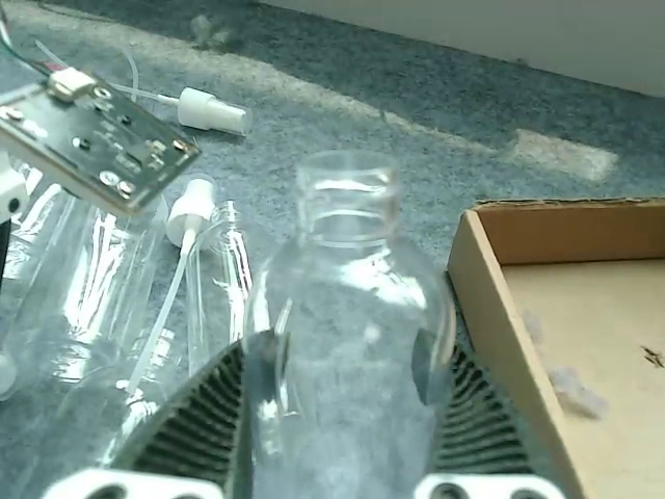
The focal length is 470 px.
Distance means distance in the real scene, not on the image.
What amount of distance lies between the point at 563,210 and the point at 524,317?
53 mm

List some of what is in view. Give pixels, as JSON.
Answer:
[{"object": "bottle", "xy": [348, 270]}]

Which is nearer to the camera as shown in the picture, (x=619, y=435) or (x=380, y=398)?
(x=380, y=398)

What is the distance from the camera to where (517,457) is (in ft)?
0.276

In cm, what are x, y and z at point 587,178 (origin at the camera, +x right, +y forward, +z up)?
(15.3, 29.7, 4.5)

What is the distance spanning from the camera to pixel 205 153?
0.922ft

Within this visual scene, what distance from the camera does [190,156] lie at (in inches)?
5.85

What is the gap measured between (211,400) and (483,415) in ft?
0.183

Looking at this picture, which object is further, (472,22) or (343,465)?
(472,22)

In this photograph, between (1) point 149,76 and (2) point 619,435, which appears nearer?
(2) point 619,435

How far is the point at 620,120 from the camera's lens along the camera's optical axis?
0.344m

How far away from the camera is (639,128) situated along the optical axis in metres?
0.339

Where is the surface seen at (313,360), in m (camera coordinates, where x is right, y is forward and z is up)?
(-0.007, 0.106, -0.025)

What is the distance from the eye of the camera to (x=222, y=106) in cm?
28.5

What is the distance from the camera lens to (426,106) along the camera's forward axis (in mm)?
336

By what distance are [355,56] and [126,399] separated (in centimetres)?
30.2

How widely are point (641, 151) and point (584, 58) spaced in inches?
3.91

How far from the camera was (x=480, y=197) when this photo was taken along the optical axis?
0.908 feet
